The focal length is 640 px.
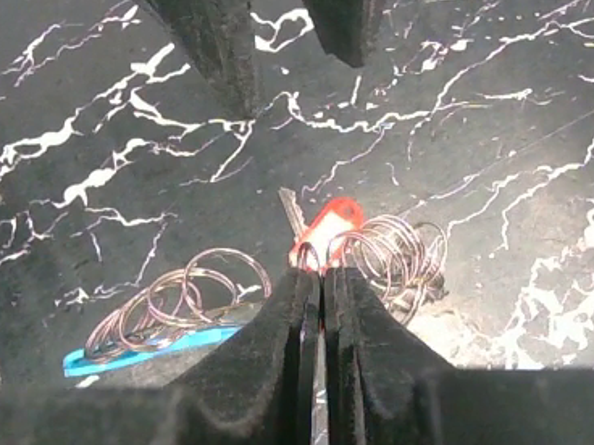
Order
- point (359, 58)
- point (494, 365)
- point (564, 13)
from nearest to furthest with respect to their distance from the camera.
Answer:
point (359, 58), point (494, 365), point (564, 13)

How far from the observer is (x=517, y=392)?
1.39 inches

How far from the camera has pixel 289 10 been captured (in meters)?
0.36

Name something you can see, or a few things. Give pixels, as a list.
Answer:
- keyring (394, 253)

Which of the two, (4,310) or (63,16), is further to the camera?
(63,16)

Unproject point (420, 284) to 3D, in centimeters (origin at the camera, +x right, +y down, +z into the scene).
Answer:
(6.6, 3.3, 33.7)

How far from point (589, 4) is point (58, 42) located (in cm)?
30.8

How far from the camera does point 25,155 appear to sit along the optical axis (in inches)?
13.91

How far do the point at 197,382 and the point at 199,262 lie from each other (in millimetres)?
265

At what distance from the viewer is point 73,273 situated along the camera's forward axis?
34.3 cm

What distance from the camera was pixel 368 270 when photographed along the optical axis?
1.113ft

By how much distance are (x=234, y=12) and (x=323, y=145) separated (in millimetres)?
233

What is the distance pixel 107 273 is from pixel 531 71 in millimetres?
260

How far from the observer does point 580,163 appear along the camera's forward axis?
0.34m

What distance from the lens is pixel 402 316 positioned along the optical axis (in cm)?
33.4

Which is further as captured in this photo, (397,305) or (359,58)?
(397,305)

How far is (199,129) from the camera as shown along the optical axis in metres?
0.35

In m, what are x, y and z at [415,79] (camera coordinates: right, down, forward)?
(0.067, -0.081, 0.354)
